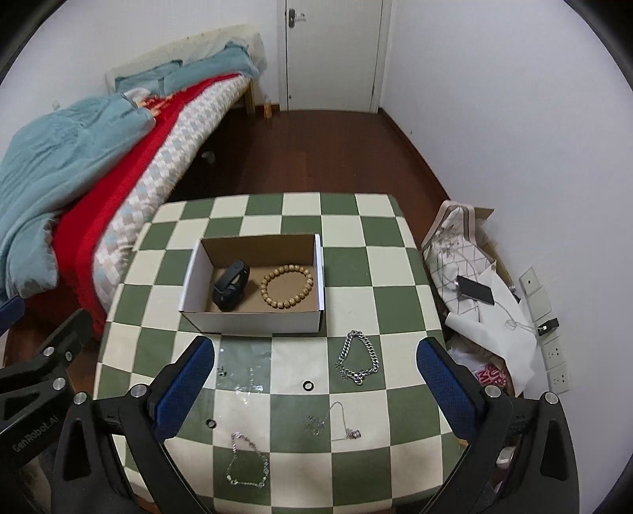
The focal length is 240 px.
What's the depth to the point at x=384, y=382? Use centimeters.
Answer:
28.1
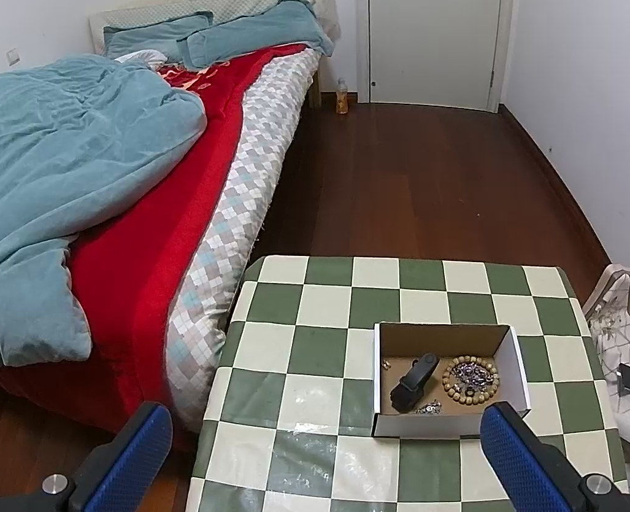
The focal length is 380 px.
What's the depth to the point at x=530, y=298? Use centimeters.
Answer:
52.2
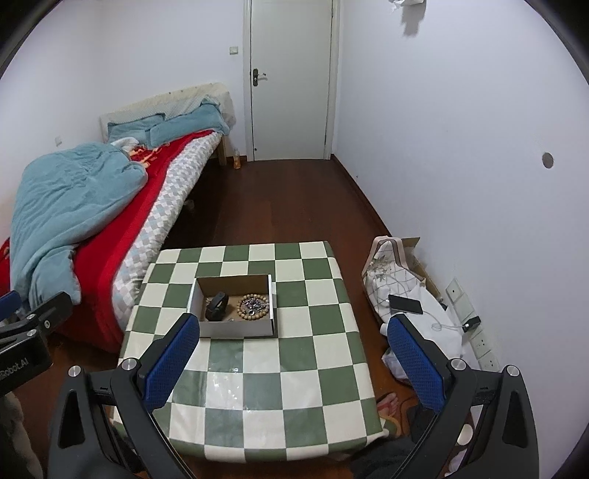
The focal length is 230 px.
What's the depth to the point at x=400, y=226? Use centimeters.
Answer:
117.0
